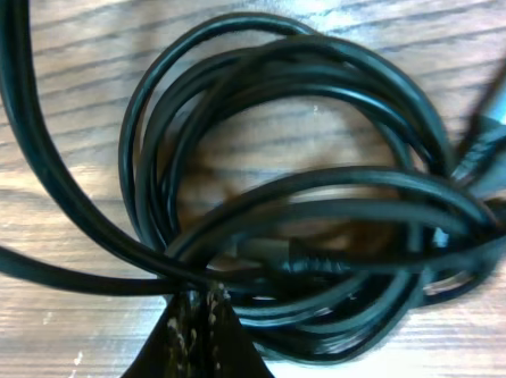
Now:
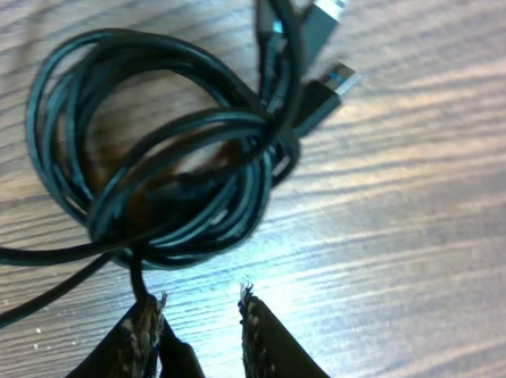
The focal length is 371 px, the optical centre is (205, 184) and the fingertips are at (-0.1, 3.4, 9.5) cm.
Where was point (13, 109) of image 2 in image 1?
[100, 84]
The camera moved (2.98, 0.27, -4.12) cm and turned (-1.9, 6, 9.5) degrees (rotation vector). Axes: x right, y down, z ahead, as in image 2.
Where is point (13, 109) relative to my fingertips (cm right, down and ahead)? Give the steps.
In image 1: (100, 84)
Lens distortion: small, but there's too little parallax to triangulate reliably
Depth by eye ≈ 15.6 cm
Right of the camera = (x − centre x) × depth ÷ focal length = (13 − 205) × 15.6 ÷ 371 = -8.1 cm
Down from the camera = (y − centre y) × depth ÷ focal length = (109 − 184) × 15.6 ÷ 371 = -3.2 cm
From the fingertips = (right, down, depth) − fingertips = (-8.1, -3.2, 15.6) − (-0.1, 3.4, 9.5) = (-8.0, -6.6, 6.1) cm
If I closed now, would that point be between the fingertips? no
